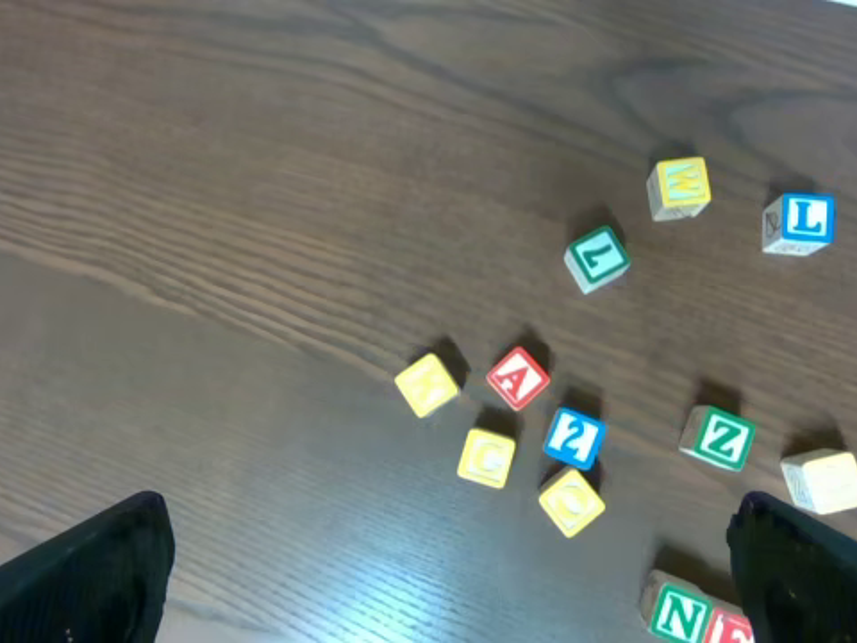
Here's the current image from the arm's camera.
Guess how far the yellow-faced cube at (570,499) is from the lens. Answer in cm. 34.7cm
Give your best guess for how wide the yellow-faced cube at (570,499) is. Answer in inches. 1.2in
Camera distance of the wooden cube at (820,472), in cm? 33.4cm
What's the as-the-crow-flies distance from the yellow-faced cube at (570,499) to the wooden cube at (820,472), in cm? 14.5cm
